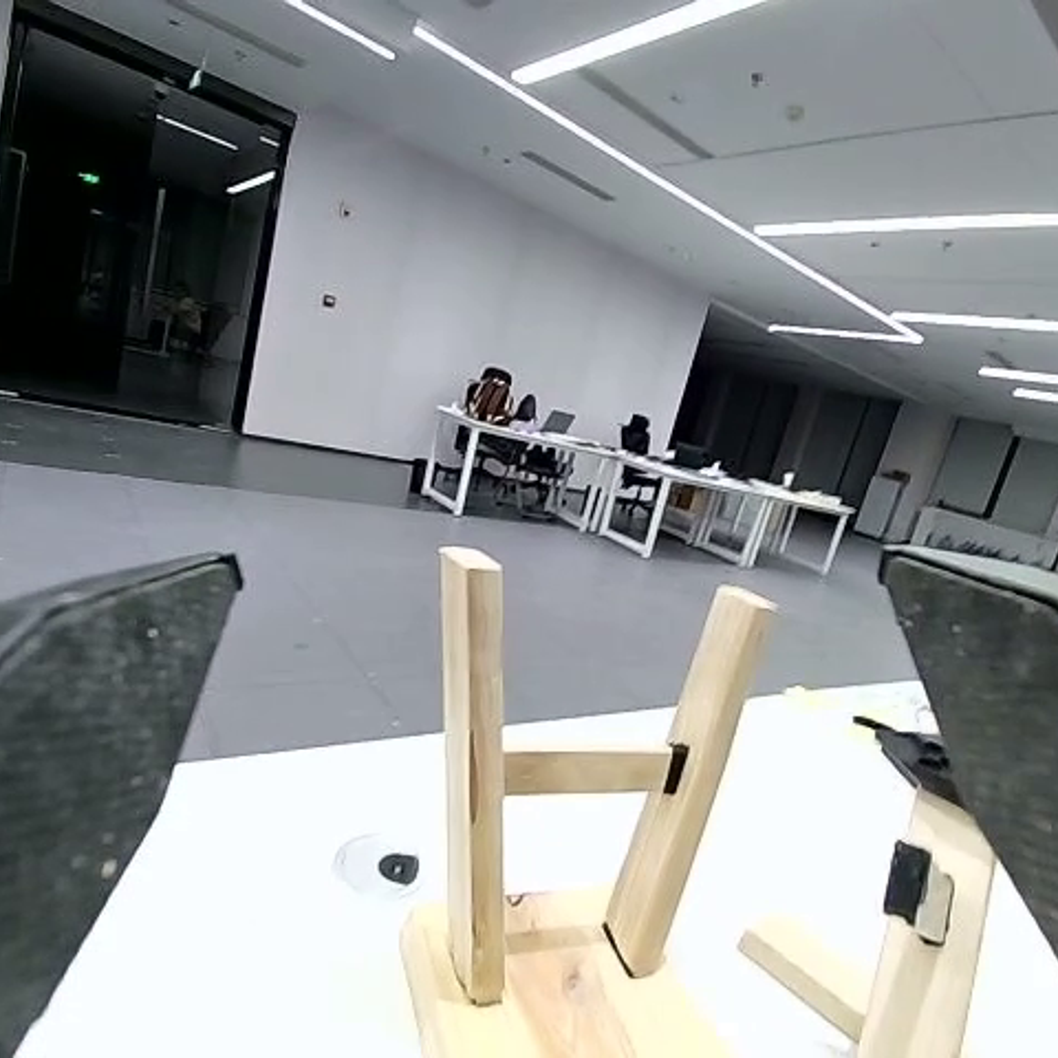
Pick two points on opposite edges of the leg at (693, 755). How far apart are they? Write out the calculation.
Real size ≈ 22.1 cm
Edge pixels: (625, 964), (747, 591)
Apparent size = √((747 - 625)² + (964 - 591)²) = 392 px
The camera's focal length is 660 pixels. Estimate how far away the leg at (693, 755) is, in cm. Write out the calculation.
Distance = focal length · real size / apparent size = 660 · 22.1 / 392 = 37.2 cm
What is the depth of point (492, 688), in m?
0.294
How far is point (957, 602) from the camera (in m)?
0.087
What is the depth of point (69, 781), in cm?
7.4
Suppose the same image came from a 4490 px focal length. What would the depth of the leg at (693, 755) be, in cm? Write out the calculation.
Distance = focal length · real size / apparent size = 4490 · 22.1 / 392 = 253.1 cm
